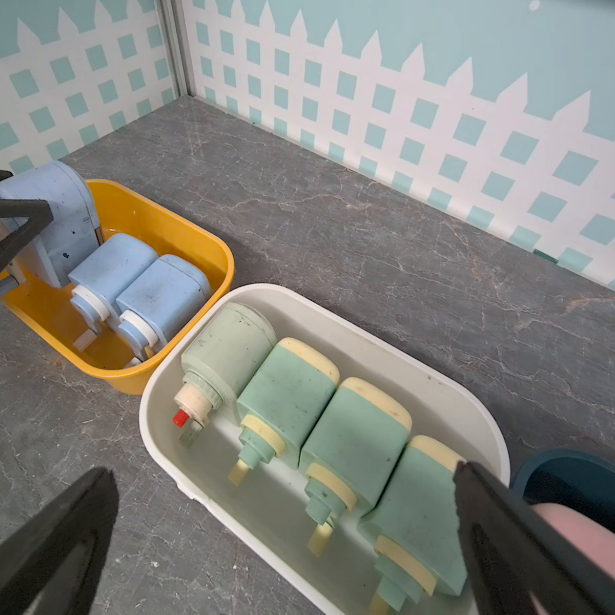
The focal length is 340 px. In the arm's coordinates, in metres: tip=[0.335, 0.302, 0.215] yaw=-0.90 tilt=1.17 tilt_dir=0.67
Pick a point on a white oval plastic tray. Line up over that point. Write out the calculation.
White oval plastic tray: at (260, 509)
Going straight down, the gripper lands at: (279, 556)
Offset right in the picture ≈ -0.016 m
Offset up in the picture ≈ 0.033 m
Picture right, in the arm's axes = (cos(yaw), sin(yaw)) = (cos(-0.90), sin(-0.90)) = (0.622, -0.783)
Picture up, in the arm's axes = (-sin(yaw), cos(yaw)) = (0.783, 0.622)
Move = offset right × picture right + offset up × picture up = -0.016 × (0.622, -0.783) + 0.033 × (0.783, 0.622) = (0.016, 0.033) m
New position = tip + move = (0.335, 0.302) + (0.016, 0.033) = (0.351, 0.335) m
Distance to move = √(0.016² + 0.033²) = 0.037 m
Lined up before moving (within 0.02 m)? 0.037 ≥ 0.02, so no
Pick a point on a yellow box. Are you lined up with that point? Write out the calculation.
Yellow box: at (130, 214)
Going straight down, the gripper lands at: (279, 556)
Offset right in the picture ≈ -0.181 m
Offset up in the picture ≈ 0.309 m
Picture right, in the arm's axes = (cos(yaw), sin(yaw)) = (cos(-0.90), sin(-0.90)) = (0.622, -0.783)
Picture up, in the arm's axes = (-sin(yaw), cos(yaw)) = (0.783, 0.622)
Move = offset right × picture right + offset up × picture up = -0.181 × (0.622, -0.783) + 0.309 × (0.783, 0.622) = (0.129, 0.334) m
New position = tip + move = (0.335, 0.302) + (0.129, 0.334) = (0.464, 0.636) m
Distance to move = √(0.129² + 0.334²) = 0.358 m
Lined up (within 0.02 m)? 0.358 ≥ 0.02, so no
